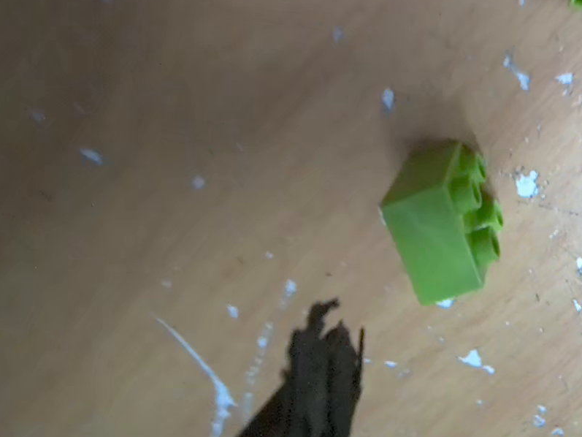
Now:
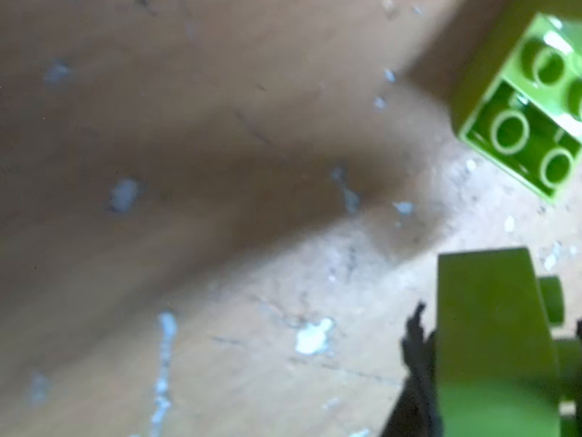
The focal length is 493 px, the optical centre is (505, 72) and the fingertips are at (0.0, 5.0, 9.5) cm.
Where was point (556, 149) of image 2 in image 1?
out of view
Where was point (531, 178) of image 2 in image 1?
out of view
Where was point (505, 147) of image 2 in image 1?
out of view
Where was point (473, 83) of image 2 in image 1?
out of view
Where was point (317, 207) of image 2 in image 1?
[501, 89]
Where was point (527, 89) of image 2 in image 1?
out of view
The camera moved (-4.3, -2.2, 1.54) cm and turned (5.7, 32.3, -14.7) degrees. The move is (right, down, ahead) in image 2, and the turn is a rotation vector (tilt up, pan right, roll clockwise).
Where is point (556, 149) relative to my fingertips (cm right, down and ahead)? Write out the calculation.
Match in image 1: out of view, so can't triangulate
Depth by eye ≈ 11.5 cm
Right of the camera = (x − centre x) × depth / focal length = (556 − 505) × 11.5 / 493 = 1.2 cm
Down from the camera = (y − centre y) × depth / focal length = (149 − 72) × 11.5 / 493 = 1.8 cm
From the fingertips = (right, down, depth) − fingertips = (1.2, 1.8, 11.5) − (0.0, 5.0, 9.5) = (1.2, -3.2, 2.0) cm
Would closing now pinch that exact spot? no
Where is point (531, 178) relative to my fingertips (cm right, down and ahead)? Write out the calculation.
Match in image 1: out of view, so can't triangulate
Depth by eye ≈ 11.8 cm
Right of the camera = (x − centre x) × depth / focal length = (531 − 505) × 11.8 / 493 = 0.6 cm
Down from the camera = (y − centre y) × depth / focal length = (178 − 72) × 11.8 / 493 = 2.5 cm
From the fingertips = (right, down, depth) − fingertips = (0.6, 2.5, 11.8) − (0.0, 5.0, 9.5) = (0.6, -2.5, 2.3) cm
Would closing now pinch that exact spot? no
